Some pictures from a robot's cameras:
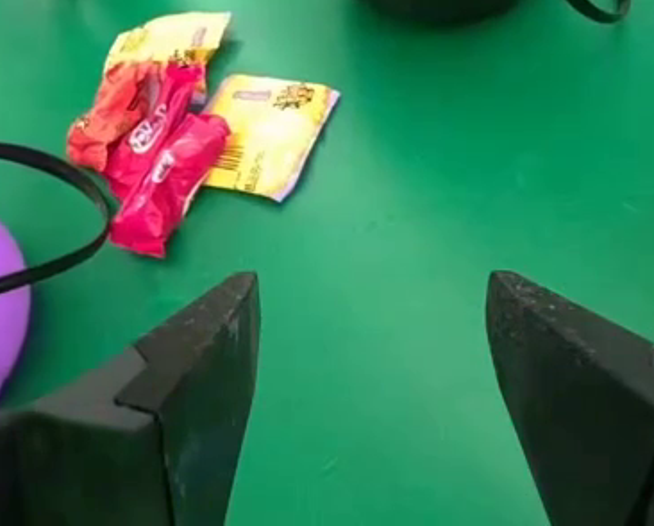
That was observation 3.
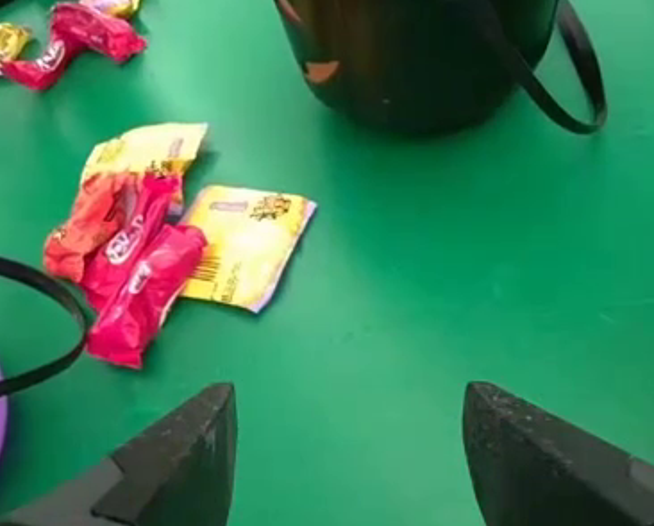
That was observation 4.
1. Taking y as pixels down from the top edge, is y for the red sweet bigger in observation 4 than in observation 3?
Yes.
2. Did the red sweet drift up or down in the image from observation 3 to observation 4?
Down.
